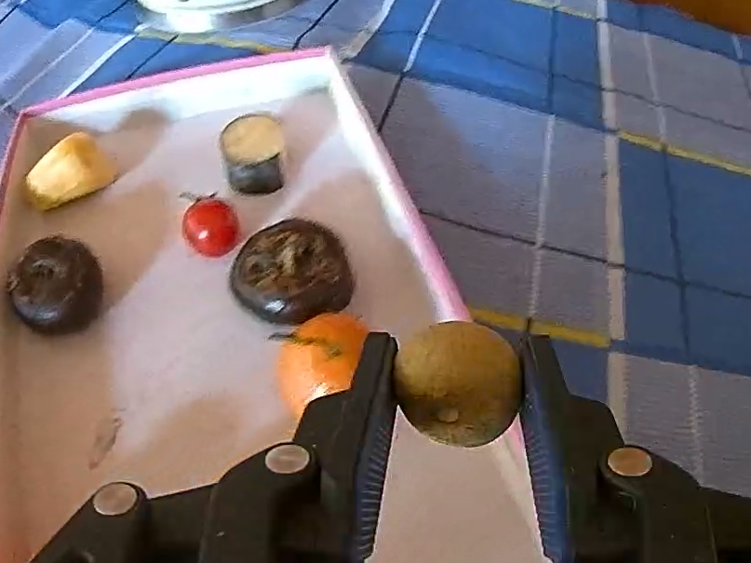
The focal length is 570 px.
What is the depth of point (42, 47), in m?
0.324
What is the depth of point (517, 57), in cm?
39.2
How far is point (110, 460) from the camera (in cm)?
16.7
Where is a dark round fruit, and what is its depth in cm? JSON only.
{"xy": [55, 285], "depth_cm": 18.9}
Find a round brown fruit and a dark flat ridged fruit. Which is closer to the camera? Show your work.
Round brown fruit: at (455, 396), depth ≈ 10.0 cm
Dark flat ridged fruit: at (291, 270), depth ≈ 21.0 cm
Compare the depths: 10.0 < 21.0
Answer: round brown fruit
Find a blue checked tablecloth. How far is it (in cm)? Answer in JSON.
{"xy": [691, 146], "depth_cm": 35.8}
